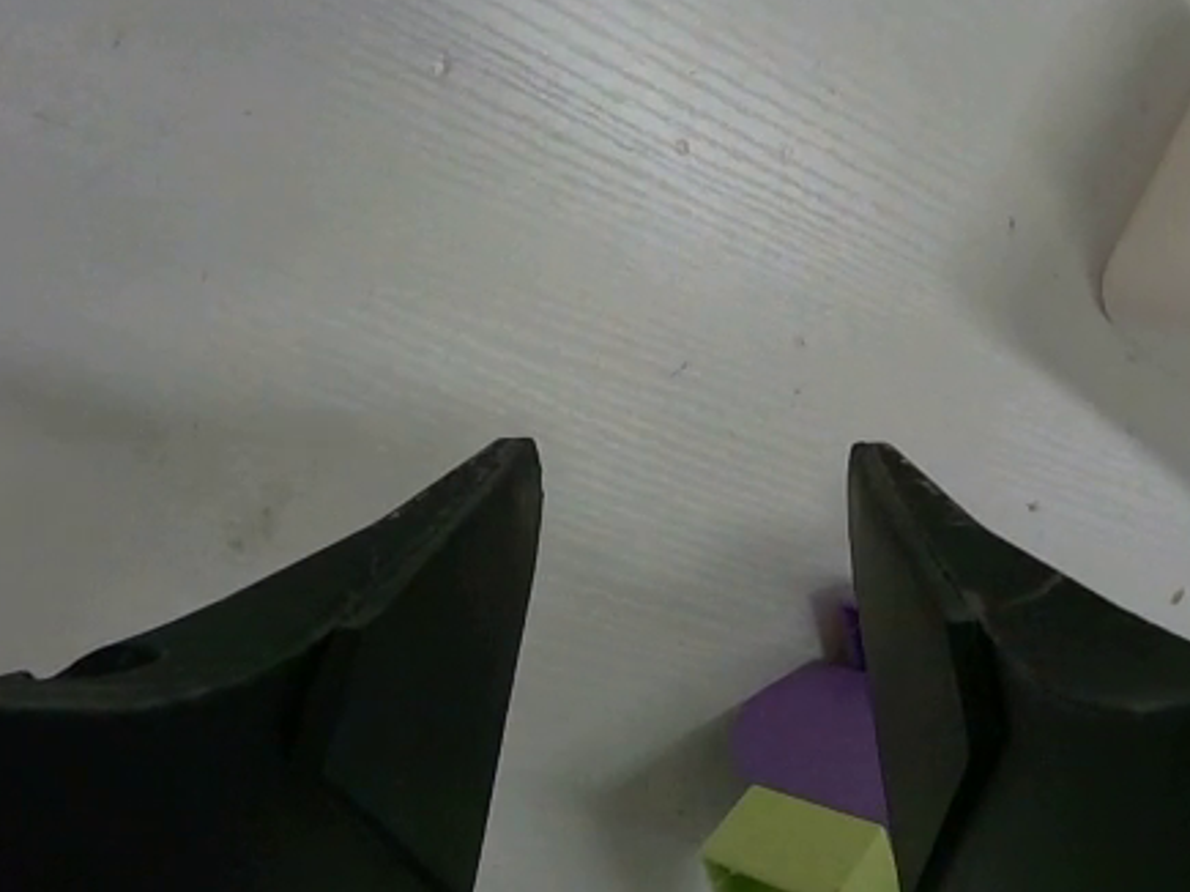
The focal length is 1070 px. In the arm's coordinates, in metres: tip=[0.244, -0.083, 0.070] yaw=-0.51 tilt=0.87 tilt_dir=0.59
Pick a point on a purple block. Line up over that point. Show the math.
Purple block: pixel (802, 737)
Going straight down, the gripper lands at: (560, 386)
Gap right in the image ≈ 0.045 m
Gap up in the image ≈ -0.076 m
Image right, in the arm's axes = (cos(yaw), sin(yaw)) = (cos(-0.51), sin(-0.51)) = (0.873, -0.488)
Image up, in the arm's axes = (-sin(yaw), cos(yaw)) = (0.488, 0.873)
Move = gap right * image right + gap up * image up = 0.045 * (0.873, -0.488) + (-0.076) * (0.488, 0.873) = (0.002, -0.088) m
Target = tip + move = (0.244, -0.083) + (0.002, -0.088) = (0.246, -0.171) m
Length of the move = sqrt(0.002^2 + (-0.088)^2) = 0.088 m
Lined up before the move (within 0.02 m)? 0.088 >= 0.02, so no
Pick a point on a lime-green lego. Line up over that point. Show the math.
Lime-green lego: pixel (802, 874)
Going straight down, the gripper lands at: (560, 386)
Gap right in the image ≈ 0.026 m
Gap up in the image ≈ -0.084 m
Image right, in the arm's axes = (cos(yaw), sin(yaw)) = (cos(-0.51), sin(-0.51)) = (0.873, -0.488)
Image up, in the arm's axes = (-sin(yaw), cos(yaw)) = (0.488, 0.873)
Move = gap right * image right + gap up * image up = 0.026 * (0.873, -0.488) + (-0.084) * (0.488, 0.873) = (-0.018, -0.086) m
Target = tip + move = (0.244, -0.083) + (-0.018, -0.086) = (0.226, -0.169) m
Length of the move = sqrt((-0.018)^2 + (-0.086)^2) = 0.088 m
Lined up before the move (within 0.02 m)? 0.088 >= 0.02, so no
